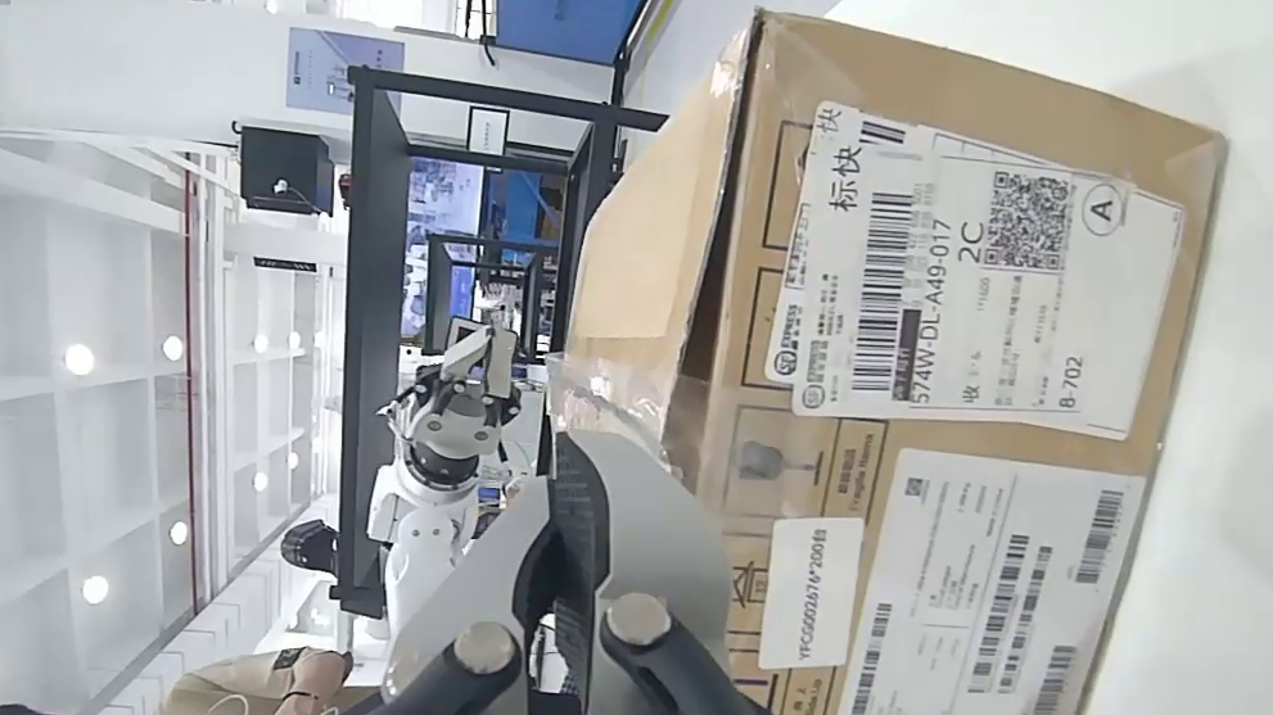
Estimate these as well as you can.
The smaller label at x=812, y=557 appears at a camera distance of 187 mm.
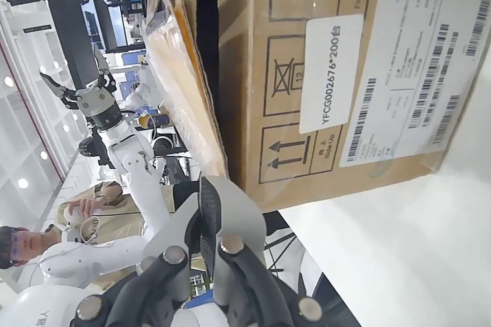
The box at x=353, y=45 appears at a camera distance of 98 mm.
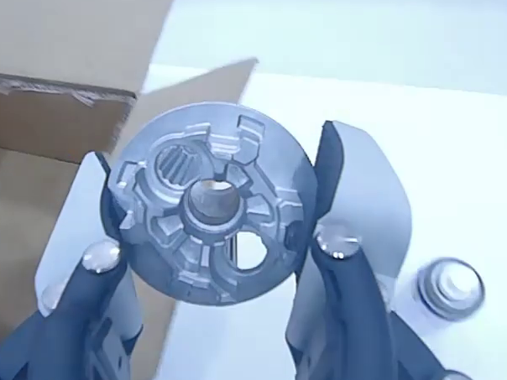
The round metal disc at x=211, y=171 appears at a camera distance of 105 mm.
